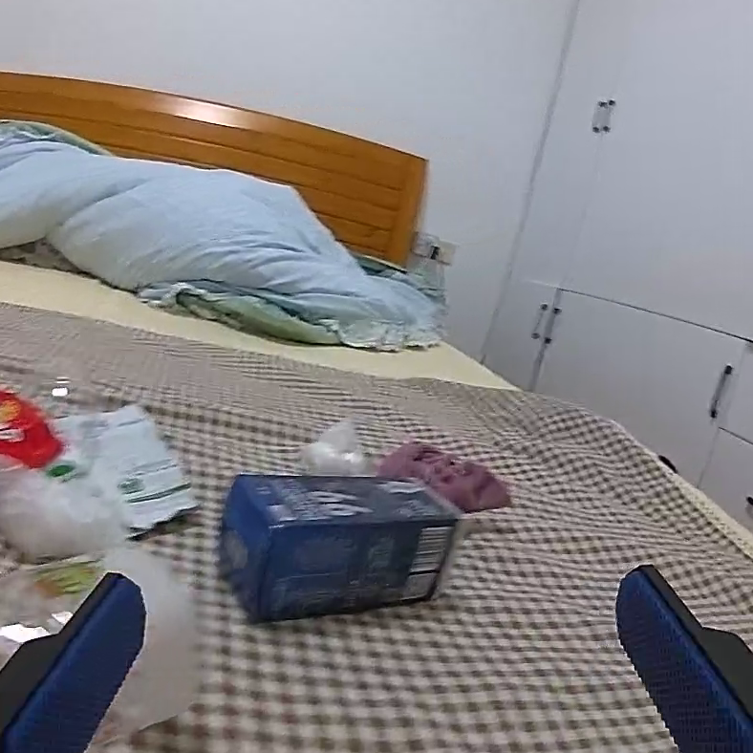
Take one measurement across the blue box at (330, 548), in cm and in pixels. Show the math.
Actual span: about 13.6 cm
Endpoints: (219, 547), (450, 551)
Span in pixels = sqrt((450 - 219)^2 + (551 - 547)^2) = 231 px
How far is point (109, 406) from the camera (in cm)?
51.1
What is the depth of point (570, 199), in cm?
193.3
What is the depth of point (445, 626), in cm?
33.3
